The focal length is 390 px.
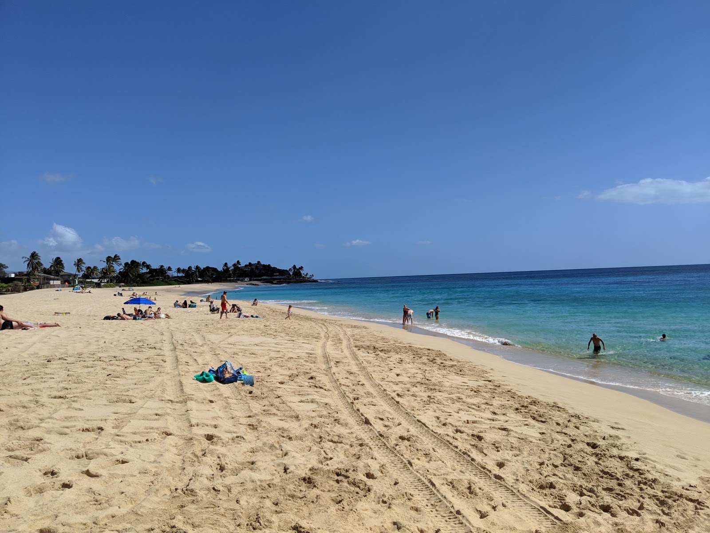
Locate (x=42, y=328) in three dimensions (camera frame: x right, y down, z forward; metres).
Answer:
(-10.95, 2.19, 13.55)

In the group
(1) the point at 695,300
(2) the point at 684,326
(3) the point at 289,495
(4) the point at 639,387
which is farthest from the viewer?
(1) the point at 695,300

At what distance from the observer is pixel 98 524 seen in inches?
120

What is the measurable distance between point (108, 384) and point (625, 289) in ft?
197

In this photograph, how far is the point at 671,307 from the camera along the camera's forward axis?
28.2m

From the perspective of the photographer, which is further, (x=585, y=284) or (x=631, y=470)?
(x=585, y=284)

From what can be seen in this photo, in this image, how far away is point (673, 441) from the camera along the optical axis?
5.82 meters

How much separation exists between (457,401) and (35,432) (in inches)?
244

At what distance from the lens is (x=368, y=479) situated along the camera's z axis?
13.4 ft

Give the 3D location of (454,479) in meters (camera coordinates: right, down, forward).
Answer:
(1.08, 2.31, 4.20)

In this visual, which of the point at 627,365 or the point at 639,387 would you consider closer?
the point at 639,387

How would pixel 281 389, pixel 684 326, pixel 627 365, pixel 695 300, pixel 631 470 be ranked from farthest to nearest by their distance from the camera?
pixel 695 300 > pixel 684 326 > pixel 627 365 > pixel 281 389 > pixel 631 470

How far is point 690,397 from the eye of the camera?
8.57 metres

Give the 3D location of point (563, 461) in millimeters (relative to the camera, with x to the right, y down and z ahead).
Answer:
(2581, 2416, 4785)

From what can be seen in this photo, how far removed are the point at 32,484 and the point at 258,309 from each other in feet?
86.6

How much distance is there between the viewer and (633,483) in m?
4.39

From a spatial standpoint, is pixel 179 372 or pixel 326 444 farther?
pixel 179 372

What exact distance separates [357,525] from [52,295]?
5737 cm

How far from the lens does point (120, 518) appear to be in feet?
10.3

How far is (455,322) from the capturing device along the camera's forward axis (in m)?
23.5

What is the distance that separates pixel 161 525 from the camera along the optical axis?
3.09 m

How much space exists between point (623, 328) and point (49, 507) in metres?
22.3

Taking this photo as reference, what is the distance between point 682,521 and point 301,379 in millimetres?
5916
